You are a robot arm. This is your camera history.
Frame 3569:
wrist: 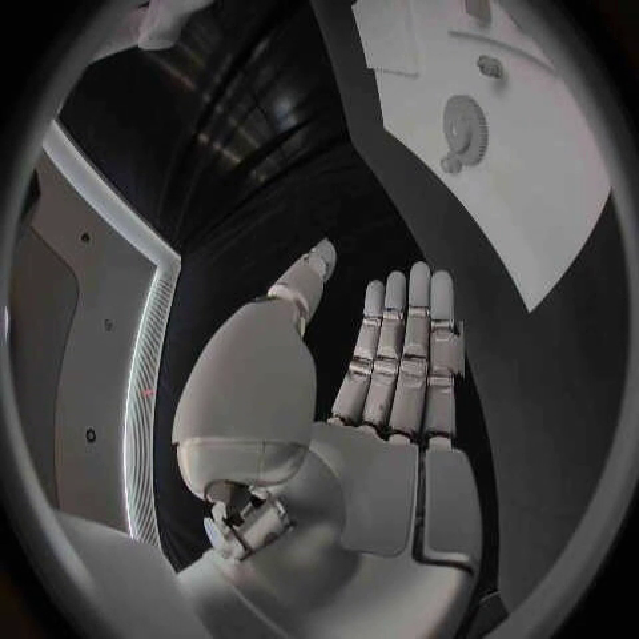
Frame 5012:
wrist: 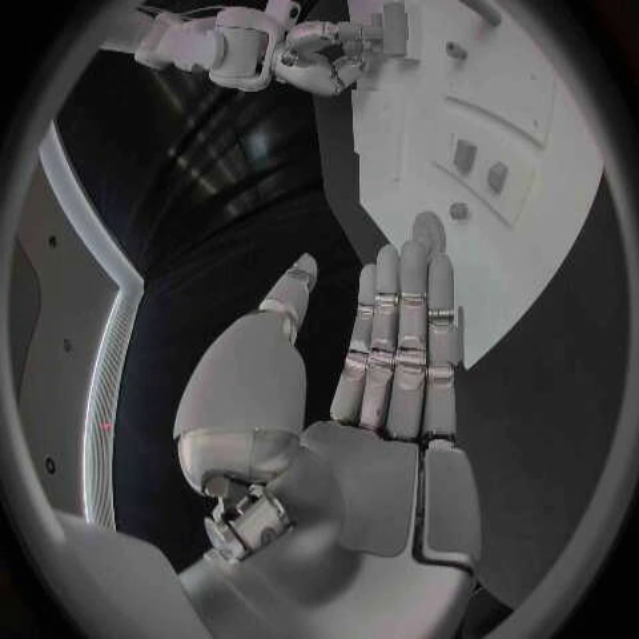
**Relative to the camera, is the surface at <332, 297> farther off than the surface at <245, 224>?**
no

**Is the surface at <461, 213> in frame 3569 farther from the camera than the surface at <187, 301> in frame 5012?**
no

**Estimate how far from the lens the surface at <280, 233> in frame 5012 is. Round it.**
around 113 centimeters

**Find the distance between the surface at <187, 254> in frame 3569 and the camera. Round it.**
around 156 centimeters

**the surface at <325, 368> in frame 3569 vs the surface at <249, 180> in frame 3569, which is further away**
the surface at <249, 180> in frame 3569

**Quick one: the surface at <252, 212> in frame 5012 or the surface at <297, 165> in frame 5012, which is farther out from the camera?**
the surface at <252, 212> in frame 5012

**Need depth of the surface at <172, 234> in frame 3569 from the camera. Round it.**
around 136 centimeters

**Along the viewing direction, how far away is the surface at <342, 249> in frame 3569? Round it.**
around 79 centimeters

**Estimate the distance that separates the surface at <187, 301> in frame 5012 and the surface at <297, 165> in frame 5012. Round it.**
around 110 centimeters

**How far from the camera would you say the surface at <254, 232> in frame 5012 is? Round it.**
around 120 centimeters

